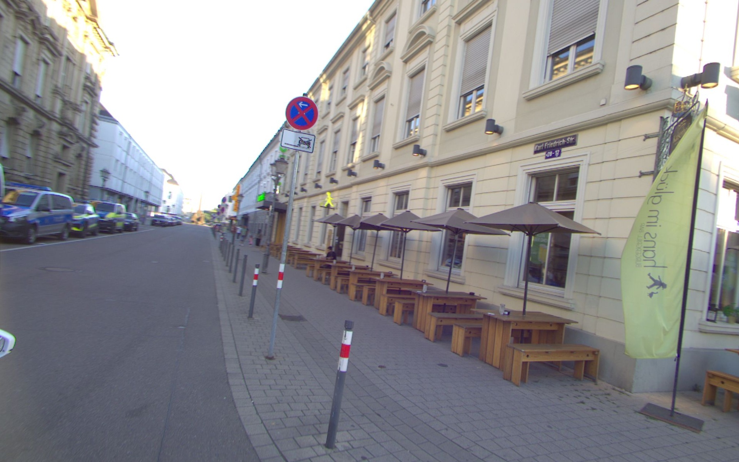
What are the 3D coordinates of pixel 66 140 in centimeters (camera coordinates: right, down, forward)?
(-2446, -779, 3053)

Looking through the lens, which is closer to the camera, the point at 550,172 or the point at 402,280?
the point at 550,172

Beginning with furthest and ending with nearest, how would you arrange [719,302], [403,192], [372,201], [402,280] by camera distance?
[372,201]
[403,192]
[402,280]
[719,302]

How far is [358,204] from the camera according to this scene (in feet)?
51.8

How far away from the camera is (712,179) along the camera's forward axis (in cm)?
584

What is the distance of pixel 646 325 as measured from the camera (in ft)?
14.3

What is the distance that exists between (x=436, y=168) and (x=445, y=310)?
441 cm

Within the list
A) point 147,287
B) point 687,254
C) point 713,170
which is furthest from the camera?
point 147,287

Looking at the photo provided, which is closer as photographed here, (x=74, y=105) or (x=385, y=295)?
(x=385, y=295)

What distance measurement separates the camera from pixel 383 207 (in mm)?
13469

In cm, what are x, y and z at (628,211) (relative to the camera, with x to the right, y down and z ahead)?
(384, -43, 567)

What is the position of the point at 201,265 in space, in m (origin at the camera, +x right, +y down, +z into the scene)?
(-6.37, 0.88, 14.27)

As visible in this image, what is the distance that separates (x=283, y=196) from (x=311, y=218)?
36.0ft

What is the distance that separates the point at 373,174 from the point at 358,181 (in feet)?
4.96

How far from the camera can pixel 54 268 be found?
28.4 ft

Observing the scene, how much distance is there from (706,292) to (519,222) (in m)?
3.31

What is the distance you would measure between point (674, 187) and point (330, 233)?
15.8 metres

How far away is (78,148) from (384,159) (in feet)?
114

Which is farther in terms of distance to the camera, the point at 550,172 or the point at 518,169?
the point at 518,169

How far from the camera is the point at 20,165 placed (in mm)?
25104

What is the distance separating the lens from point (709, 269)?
5.95 meters

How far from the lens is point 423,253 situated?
35.5 ft

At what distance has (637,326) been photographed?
4.35m
